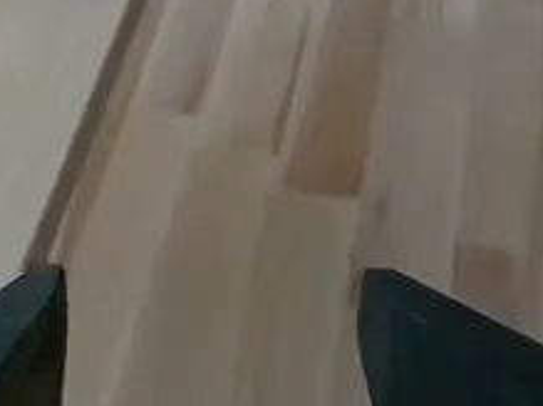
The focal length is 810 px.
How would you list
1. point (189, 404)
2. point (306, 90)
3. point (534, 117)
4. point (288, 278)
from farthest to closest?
point (306, 90)
point (534, 117)
point (288, 278)
point (189, 404)

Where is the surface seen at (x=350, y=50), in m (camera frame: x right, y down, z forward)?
(0.042, -0.083, 0.445)

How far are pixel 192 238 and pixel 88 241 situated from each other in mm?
54

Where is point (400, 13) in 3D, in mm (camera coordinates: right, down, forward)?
(70, -105, 456)

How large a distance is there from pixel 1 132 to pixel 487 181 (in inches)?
9.13

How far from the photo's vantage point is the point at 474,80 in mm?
423

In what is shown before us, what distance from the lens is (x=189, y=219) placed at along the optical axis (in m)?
0.400

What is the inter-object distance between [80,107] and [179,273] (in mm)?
147

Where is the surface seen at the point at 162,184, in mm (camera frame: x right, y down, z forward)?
(-57, -10, 414)

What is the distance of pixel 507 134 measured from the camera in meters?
0.403

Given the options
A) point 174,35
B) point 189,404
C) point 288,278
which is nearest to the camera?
point 189,404

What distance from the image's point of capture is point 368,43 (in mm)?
447

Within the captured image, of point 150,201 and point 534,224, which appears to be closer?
point 534,224

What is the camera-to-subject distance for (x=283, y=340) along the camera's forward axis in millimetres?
359

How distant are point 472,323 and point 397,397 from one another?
13 millimetres

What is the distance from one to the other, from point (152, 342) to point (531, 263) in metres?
0.169

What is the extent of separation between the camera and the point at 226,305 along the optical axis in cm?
37.2

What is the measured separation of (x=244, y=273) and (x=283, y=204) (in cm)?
4.2

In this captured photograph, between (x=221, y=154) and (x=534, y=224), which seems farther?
(x=221, y=154)

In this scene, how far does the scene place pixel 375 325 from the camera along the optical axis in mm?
104

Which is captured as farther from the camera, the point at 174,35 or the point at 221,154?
the point at 174,35

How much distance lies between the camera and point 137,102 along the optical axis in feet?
1.465

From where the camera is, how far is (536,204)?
0.381 m
